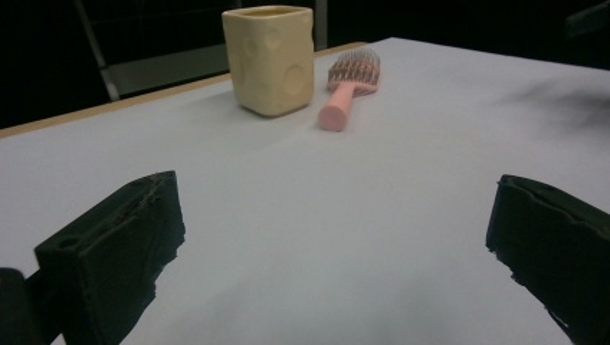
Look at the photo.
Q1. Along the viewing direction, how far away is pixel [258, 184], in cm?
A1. It's 26.2 cm away.

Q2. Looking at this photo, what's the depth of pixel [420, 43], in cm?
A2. Around 65.8 cm.

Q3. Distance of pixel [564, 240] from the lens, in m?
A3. Approximately 0.067 m.

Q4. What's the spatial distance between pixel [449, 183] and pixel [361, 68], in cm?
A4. Around 22.9 cm, point to point.

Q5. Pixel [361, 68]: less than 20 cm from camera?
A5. Nope.

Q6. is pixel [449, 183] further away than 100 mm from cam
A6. Yep.

